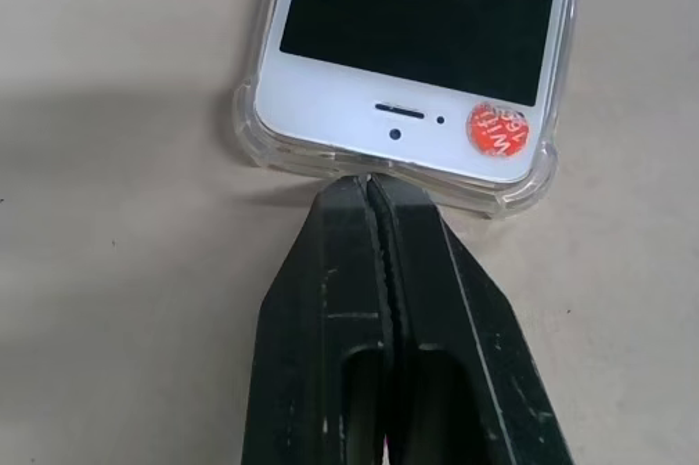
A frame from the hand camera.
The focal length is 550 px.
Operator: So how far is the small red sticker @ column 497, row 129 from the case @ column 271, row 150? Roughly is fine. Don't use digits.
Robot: Four centimetres.
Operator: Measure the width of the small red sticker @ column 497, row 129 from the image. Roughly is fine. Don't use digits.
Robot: One centimetre.
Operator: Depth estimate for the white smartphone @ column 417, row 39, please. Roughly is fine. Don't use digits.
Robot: Eleven centimetres.
